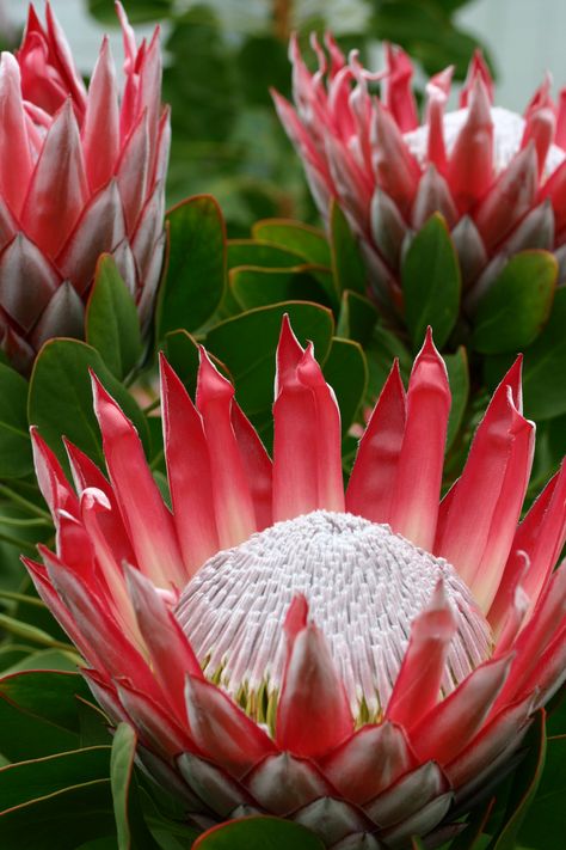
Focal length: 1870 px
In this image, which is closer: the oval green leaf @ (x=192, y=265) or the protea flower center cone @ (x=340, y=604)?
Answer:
the protea flower center cone
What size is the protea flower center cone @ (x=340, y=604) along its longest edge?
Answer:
7.1cm
